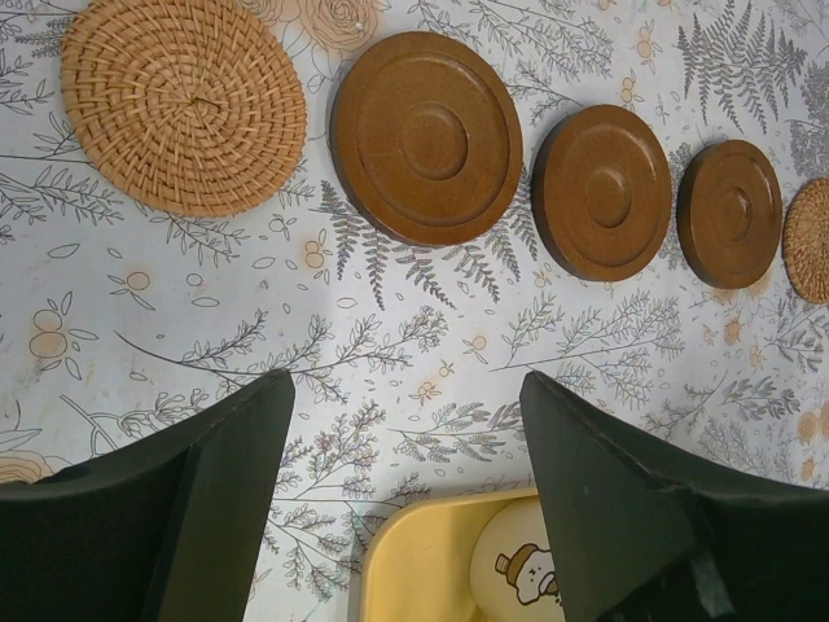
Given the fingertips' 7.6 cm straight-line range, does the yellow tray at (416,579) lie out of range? yep
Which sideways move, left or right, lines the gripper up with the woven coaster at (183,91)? left
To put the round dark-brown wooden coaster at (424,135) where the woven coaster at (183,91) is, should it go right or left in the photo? left
